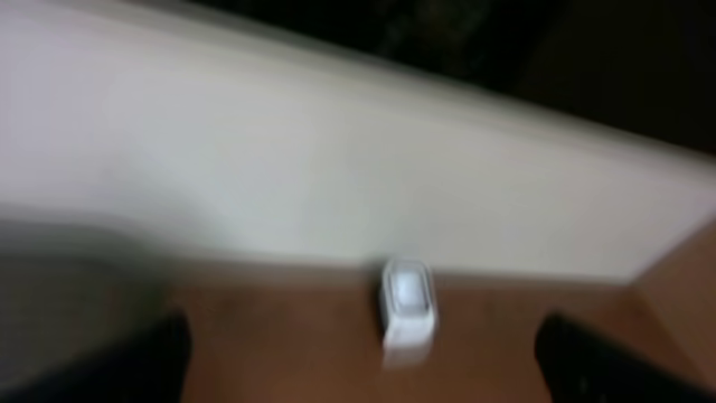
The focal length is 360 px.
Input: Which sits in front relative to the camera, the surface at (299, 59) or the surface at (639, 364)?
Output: The surface at (639, 364)
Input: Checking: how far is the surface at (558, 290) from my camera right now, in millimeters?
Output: Roughly 917 mm
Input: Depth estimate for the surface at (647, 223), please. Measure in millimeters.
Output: Roughly 828 mm
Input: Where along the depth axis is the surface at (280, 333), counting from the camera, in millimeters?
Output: Roughly 598 mm
